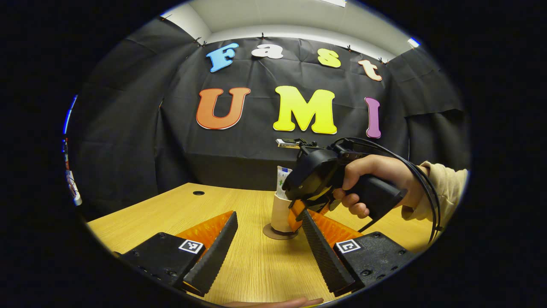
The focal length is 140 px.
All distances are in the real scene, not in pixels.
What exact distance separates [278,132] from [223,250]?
61.3cm

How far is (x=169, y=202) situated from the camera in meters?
0.352

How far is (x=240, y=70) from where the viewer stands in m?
0.656

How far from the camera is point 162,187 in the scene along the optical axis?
1.738ft

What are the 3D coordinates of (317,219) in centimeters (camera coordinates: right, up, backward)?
(4.8, -7.5, -12.3)

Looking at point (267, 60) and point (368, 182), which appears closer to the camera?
point (368, 182)

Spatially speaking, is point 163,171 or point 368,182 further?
point 163,171

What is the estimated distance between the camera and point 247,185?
64.6 cm

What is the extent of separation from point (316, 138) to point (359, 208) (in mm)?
565

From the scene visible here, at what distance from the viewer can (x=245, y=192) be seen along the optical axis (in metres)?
0.598

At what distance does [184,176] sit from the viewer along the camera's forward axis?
0.604 m

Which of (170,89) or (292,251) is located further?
(170,89)

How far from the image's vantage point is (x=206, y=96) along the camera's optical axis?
622 millimetres

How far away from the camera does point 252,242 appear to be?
241 millimetres

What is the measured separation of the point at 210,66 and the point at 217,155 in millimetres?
669

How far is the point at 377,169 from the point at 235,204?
451 millimetres

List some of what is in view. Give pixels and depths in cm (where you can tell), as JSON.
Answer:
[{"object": "round brown coaster", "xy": [273, 233], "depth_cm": 28.1}, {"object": "wooden table", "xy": [171, 209], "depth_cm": 30.7}, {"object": "toothpaste tube", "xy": [281, 181]}, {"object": "beige cup", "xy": [280, 212]}]

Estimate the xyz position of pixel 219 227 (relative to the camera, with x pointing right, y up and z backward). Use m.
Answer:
(-0.049, -0.076, -0.105)
